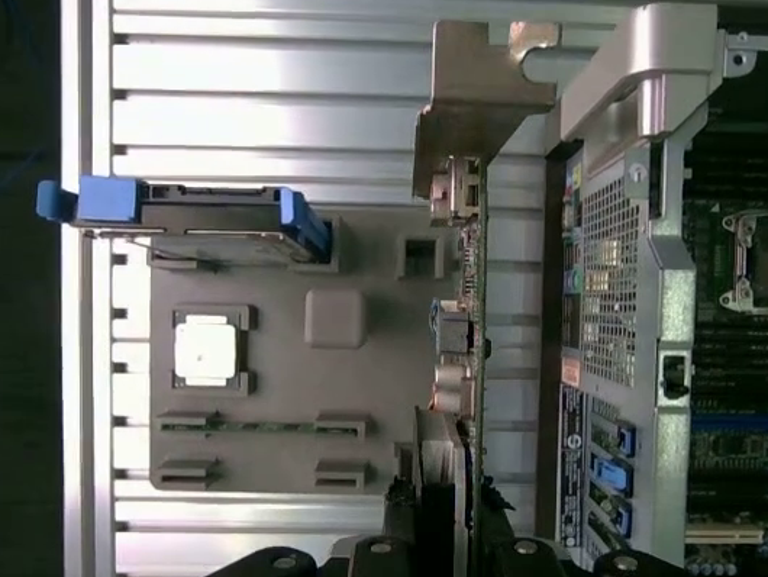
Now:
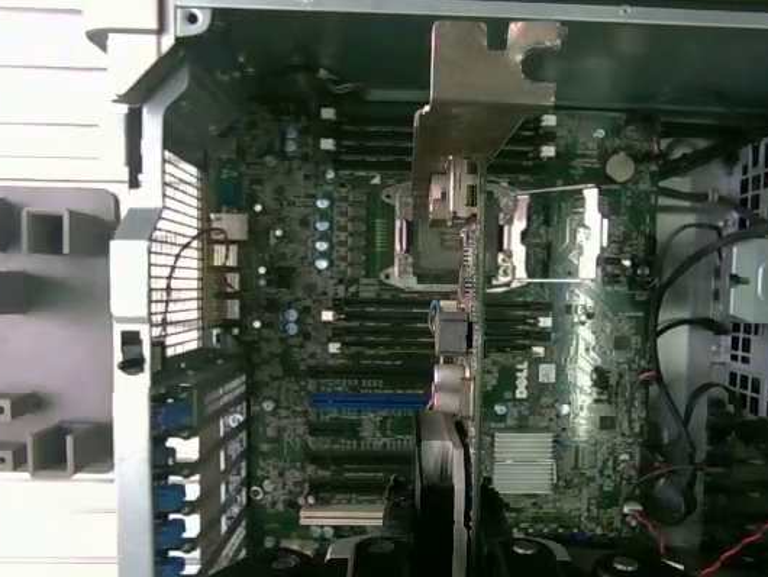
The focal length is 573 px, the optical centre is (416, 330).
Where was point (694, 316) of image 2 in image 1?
out of view
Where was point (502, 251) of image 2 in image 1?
out of view
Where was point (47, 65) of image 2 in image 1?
[390, 94]
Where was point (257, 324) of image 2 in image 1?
hidden
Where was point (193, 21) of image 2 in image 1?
[738, 62]
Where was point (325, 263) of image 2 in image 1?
hidden
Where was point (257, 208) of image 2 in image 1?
hidden
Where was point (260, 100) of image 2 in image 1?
hidden
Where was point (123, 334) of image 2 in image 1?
[667, 359]
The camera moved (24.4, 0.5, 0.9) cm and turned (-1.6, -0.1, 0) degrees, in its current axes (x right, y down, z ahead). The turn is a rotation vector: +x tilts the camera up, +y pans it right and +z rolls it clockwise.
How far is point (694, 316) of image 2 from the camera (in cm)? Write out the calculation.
In image 1: out of view, so can't triangulate
Depth ≈ 42.1 cm
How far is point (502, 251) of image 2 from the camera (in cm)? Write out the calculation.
In image 1: out of view, so can't triangulate
Depth ≈ 39.7 cm
